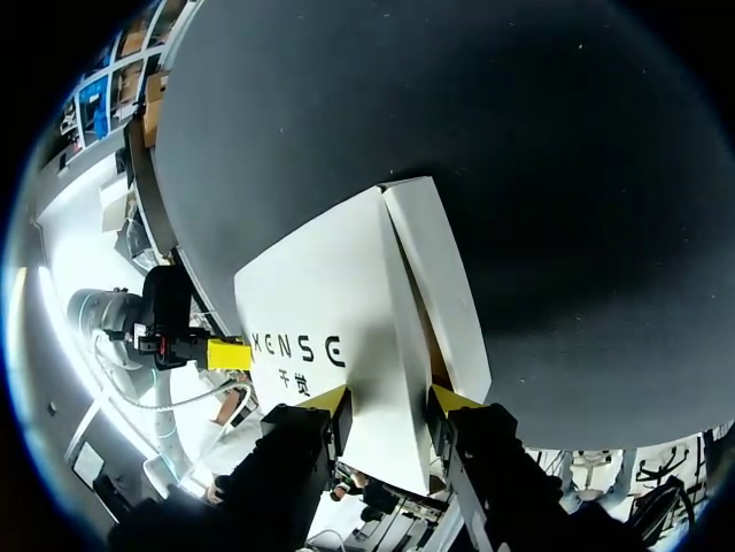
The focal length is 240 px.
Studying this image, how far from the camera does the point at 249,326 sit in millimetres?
191

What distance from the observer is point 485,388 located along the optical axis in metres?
0.135

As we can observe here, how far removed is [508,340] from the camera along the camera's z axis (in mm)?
130

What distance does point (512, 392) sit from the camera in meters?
0.151

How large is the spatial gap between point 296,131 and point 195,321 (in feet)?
5.356

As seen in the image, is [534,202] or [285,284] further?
[285,284]

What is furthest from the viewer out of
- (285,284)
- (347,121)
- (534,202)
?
(285,284)

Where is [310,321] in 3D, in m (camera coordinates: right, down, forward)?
(-0.039, 0.014, 0.122)

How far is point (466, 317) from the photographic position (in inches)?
4.66

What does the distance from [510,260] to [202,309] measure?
1414mm

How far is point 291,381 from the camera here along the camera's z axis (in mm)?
152

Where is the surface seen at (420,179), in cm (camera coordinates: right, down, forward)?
(1.6, -5.0, 9.7)

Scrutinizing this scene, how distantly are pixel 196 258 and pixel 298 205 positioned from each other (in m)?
0.478

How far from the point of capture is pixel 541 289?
10.3 cm

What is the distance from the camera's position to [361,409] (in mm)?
108

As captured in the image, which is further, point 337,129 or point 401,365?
point 337,129

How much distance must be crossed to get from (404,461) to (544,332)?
101 millimetres

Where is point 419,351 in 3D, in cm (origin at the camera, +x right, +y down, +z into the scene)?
(1.4, 2.3, 9.7)

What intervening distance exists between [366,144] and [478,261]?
8.4 cm

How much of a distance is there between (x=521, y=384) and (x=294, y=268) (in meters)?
0.166

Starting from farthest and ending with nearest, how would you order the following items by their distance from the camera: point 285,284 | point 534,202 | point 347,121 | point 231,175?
point 231,175 → point 285,284 → point 347,121 → point 534,202

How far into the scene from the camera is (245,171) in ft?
0.575

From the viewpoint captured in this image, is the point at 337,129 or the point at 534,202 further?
the point at 337,129
